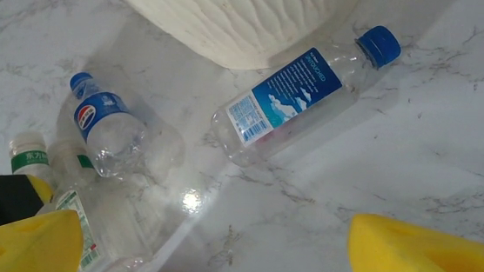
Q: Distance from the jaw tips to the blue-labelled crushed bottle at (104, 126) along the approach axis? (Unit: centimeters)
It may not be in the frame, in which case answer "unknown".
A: About 22.8 centimeters, forward only.
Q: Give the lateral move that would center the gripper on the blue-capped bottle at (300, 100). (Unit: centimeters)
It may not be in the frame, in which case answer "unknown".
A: Probably 6.5 centimeters right.
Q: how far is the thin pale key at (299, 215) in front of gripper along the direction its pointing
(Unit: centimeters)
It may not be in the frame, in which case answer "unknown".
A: unknown
